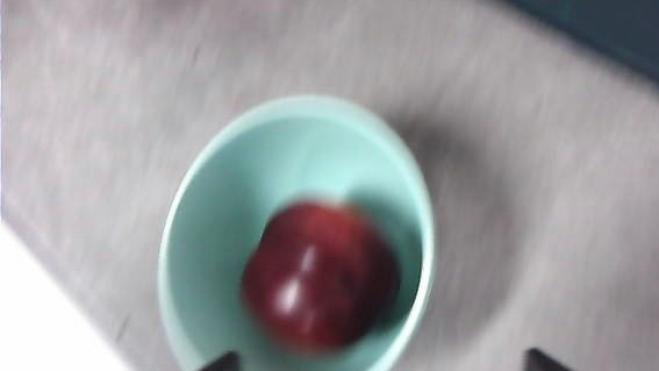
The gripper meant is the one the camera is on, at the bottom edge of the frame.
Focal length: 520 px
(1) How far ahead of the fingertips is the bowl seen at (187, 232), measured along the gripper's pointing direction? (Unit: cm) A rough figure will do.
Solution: ~11 cm
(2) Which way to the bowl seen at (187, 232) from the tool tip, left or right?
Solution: Left
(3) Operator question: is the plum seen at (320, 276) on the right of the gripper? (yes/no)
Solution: No
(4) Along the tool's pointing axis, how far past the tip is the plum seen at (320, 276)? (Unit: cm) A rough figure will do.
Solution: ~8 cm
